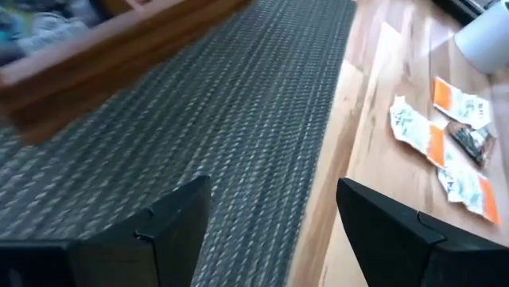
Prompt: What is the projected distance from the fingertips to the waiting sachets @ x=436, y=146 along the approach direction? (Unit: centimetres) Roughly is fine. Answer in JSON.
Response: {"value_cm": 17}

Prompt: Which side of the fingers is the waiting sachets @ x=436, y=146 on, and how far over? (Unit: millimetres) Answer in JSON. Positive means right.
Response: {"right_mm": 192}

